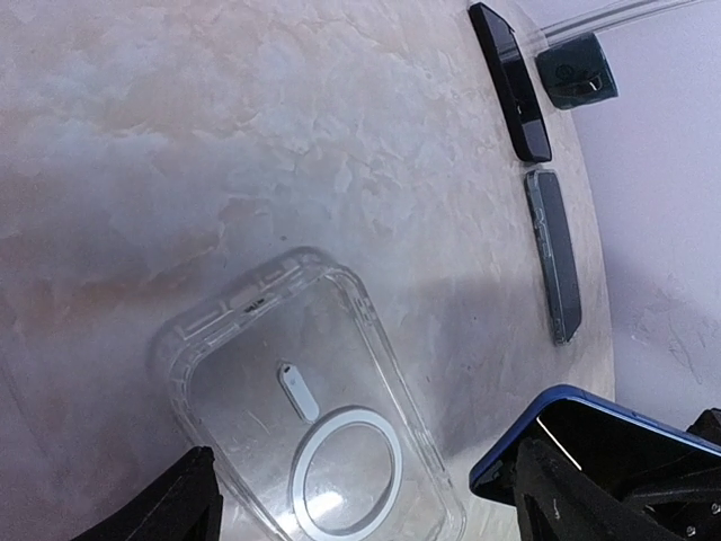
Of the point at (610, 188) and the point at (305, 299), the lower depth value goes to the point at (305, 299).
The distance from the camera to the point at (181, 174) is 10.8 cm.
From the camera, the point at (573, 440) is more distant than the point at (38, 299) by 6.3 cm.
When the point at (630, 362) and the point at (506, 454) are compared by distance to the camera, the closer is the point at (506, 454).
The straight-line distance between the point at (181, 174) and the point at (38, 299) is 5.5 cm.
